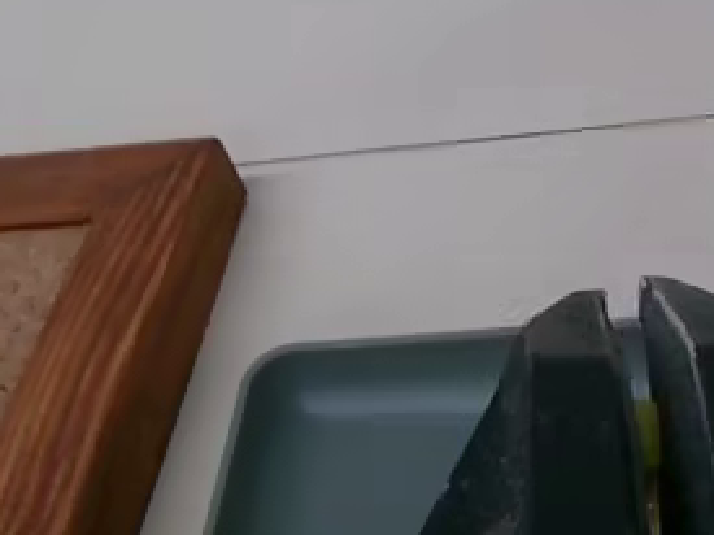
The tray near [320, 486] — depth? Round it.
Around 15 cm
I'm trying to figure out if the point at [598, 209] or the point at [699, 349] is closer to the camera. Which?
The point at [699, 349]
Find the distance between the tray near [320, 486] and the point at [699, 349]. Round it.
Around 9 cm
Find the distance between the point at [253, 271] and the point at [458, 159]. Round it.
Around 4 cm
